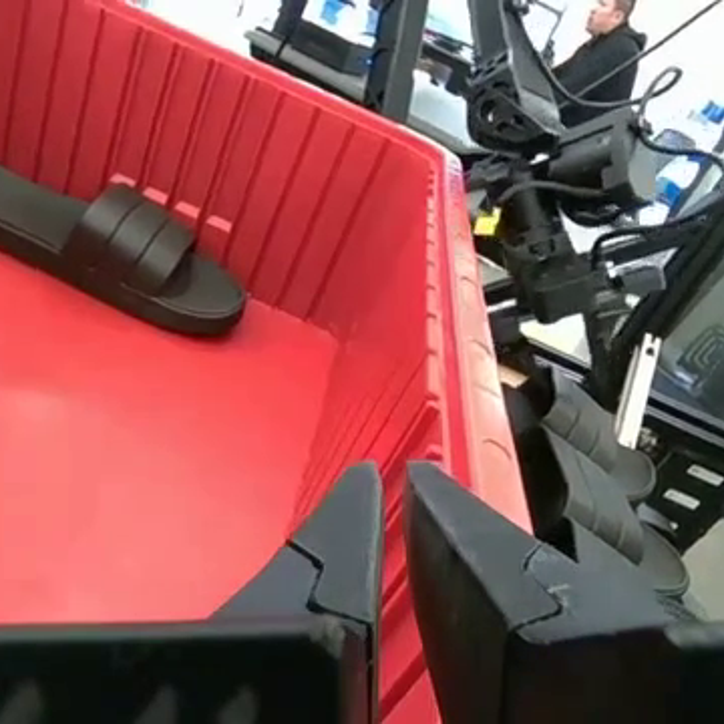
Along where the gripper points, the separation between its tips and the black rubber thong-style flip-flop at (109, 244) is 0.328 m.
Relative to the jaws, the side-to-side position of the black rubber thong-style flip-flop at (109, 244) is 0.155 m to the left.
